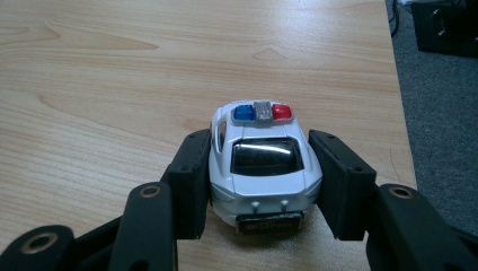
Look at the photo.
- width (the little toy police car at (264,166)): 3.7 cm
